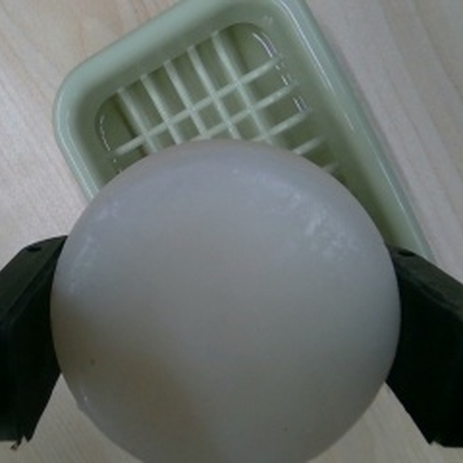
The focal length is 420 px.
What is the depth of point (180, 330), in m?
0.074
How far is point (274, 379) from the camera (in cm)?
7.4
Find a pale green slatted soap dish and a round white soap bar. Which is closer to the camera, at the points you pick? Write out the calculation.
Pale green slatted soap dish: pixel (224, 72), depth ≈ 13.8 cm
Round white soap bar: pixel (226, 294), depth ≈ 7.2 cm
Depths: 7.2 < 13.8
Answer: round white soap bar
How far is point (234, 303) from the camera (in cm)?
7.3
